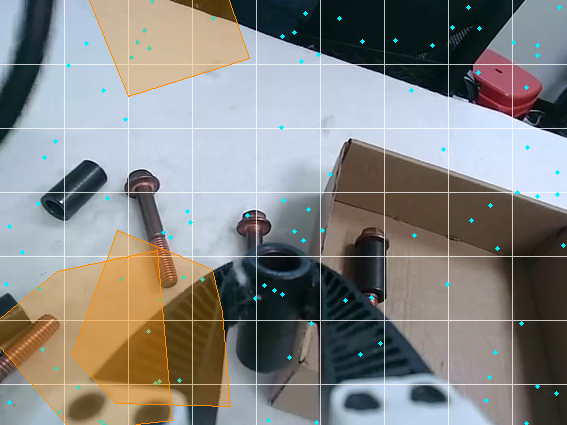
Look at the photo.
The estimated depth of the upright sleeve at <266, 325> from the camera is 12.6 cm.
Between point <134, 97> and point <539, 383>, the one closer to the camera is point <539, 383>.
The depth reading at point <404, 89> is 52.6 cm.
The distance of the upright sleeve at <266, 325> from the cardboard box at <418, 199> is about 23.3 cm.
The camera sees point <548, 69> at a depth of 191.1 cm.
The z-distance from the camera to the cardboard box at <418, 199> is 32.4 cm.
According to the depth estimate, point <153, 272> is 26.5 cm from the camera.
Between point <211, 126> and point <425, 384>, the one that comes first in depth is point <425, 384>.
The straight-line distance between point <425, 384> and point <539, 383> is 26.4 cm.
